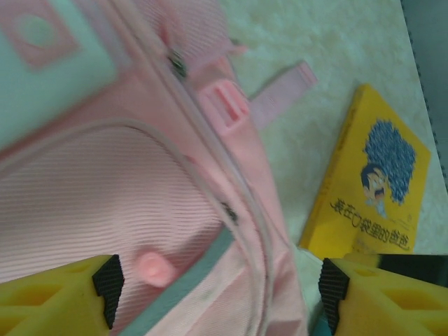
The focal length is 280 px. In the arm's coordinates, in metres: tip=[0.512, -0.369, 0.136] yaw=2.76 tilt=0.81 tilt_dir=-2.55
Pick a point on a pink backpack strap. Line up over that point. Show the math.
Pink backpack strap: pixel (283, 92)
Going straight down, the gripper lands at: (139, 245)
Gap right in the picture: about 0.130 m
Gap up in the picture: about 0.141 m
Picture right, in the arm's axes = (cos(yaw), sin(yaw)) = (cos(2.76), sin(2.76)) = (-0.928, 0.372)
Picture up, in the arm's axes = (-sin(yaw), cos(yaw)) = (-0.372, -0.928)
Move = gap right * picture right + gap up * picture up = 0.130 * (-0.928, 0.372) + 0.141 * (-0.372, -0.928) = (-0.173, -0.082) m
Goal = tip + move = (0.512, -0.369) + (-0.173, -0.082) = (0.339, -0.451) m
Distance to move = sqrt((-0.173)^2 + (-0.082)^2) = 0.191 m
Already lined up (within 0.02 m)? 0.191 >= 0.02, so no
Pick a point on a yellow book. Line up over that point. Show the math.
Yellow book: pixel (378, 182)
Going straight down, the gripper lands at: (139, 245)
Gap right in the picture: about 0.255 m
Gap up in the picture: about 0.060 m
Picture right, in the arm's axes = (cos(yaw), sin(yaw)) = (cos(2.76), sin(2.76)) = (-0.928, 0.372)
Picture up, in the arm's axes = (-sin(yaw), cos(yaw)) = (-0.372, -0.928)
Move = gap right * picture right + gap up * picture up = 0.255 * (-0.928, 0.372) + 0.060 * (-0.372, -0.928) = (-0.259, 0.039) m
Goal = tip + move = (0.512, -0.369) + (-0.259, 0.039) = (0.253, -0.330) m
Distance to move = sqrt((-0.259)^2 + 0.039^2) = 0.262 m
Already lined up (within 0.02 m)? 0.262 >= 0.02, so no
